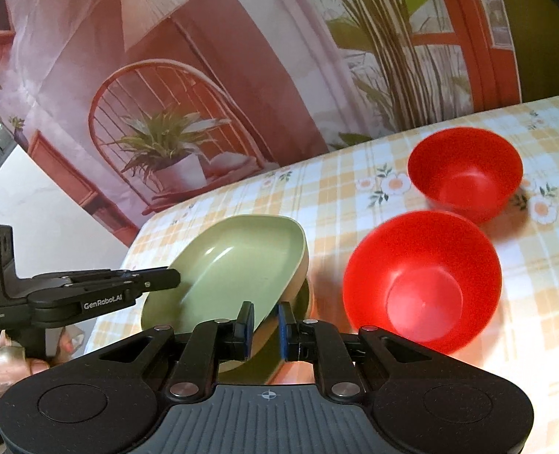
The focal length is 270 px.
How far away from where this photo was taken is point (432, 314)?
7.43 inches

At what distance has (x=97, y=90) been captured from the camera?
448 millimetres

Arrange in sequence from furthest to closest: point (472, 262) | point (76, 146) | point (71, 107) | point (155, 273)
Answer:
point (76, 146) > point (71, 107) > point (155, 273) > point (472, 262)

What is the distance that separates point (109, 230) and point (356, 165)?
91.5 cm

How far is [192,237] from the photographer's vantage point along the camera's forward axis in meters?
0.455

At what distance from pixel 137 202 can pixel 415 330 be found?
30.73 inches

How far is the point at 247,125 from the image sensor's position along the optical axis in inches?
19.67

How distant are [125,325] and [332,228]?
36.6 centimetres

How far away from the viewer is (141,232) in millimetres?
603

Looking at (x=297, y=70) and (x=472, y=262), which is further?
(x=297, y=70)

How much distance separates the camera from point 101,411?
1.52 inches

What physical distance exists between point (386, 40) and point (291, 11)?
0.476 ft

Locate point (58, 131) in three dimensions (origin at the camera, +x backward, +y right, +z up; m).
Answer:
(-0.546, -0.605, 0.278)

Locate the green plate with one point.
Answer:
[235,270]

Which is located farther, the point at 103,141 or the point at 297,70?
the point at 103,141

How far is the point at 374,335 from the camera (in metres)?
0.081

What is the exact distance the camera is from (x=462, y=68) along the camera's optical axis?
30.8cm

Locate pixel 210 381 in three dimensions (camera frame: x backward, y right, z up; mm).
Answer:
(-58, -17, -37)
